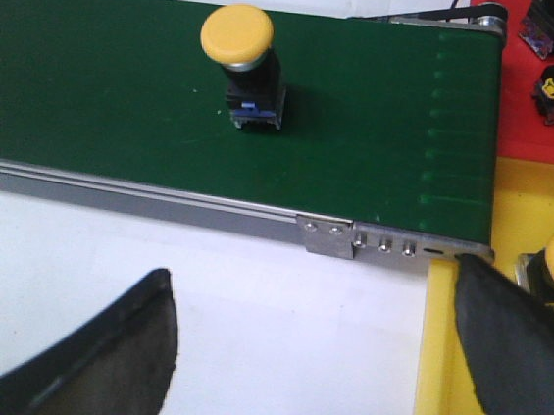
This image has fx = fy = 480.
Q: Give me the width of the yellow button at <236, 32>, please. I need it in meters. No need to be exact. Leave out the unit.
A: 0.04
Q: How far is the yellow tray from where the picture was taken (meters)? No need to be exact. Leave out the unit.
A: 0.35
Q: i need the depth for the yellow button at <236, 32>
I need it in meters. No need to be exact. Leave out the unit.
A: 0.25
Q: what is distance of the green conveyor belt to the camera
I need it in meters. No need to be exact. Leave out the unit.
A: 0.33
